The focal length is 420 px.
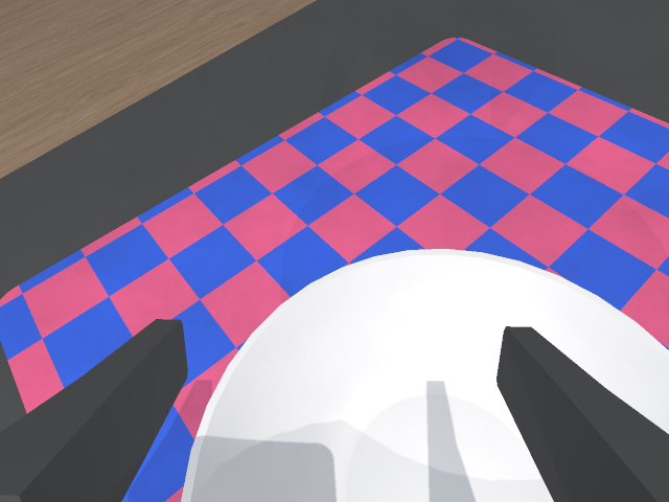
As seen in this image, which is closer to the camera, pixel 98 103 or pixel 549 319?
pixel 549 319

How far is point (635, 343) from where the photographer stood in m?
0.151

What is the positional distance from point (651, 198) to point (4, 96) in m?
2.169

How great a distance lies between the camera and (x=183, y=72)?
1693mm

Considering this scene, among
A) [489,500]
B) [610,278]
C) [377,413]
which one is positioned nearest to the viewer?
[489,500]

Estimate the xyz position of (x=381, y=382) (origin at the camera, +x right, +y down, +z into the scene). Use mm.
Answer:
(20, 57, 184)

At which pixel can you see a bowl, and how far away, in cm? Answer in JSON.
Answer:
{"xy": [406, 384], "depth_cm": 18.4}

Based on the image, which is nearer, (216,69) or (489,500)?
(489,500)

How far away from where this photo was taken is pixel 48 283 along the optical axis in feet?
0.780

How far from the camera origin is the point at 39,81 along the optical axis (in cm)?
174.7

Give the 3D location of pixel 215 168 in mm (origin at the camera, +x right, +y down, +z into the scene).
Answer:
(-80, -55, 285)

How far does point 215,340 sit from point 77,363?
6.8cm

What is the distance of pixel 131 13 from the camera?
6.765 ft

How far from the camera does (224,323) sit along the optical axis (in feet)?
0.701

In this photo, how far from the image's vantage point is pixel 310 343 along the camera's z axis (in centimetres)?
17.6

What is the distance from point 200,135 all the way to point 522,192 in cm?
22.2

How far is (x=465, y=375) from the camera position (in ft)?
0.601

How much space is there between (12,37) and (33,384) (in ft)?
8.270
